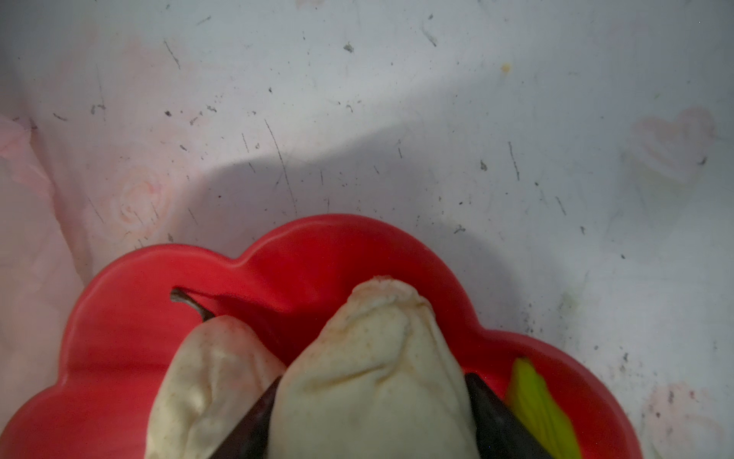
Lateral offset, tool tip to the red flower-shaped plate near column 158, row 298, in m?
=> 0.089m to the left
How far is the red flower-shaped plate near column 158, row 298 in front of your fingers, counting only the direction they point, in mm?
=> 22mm
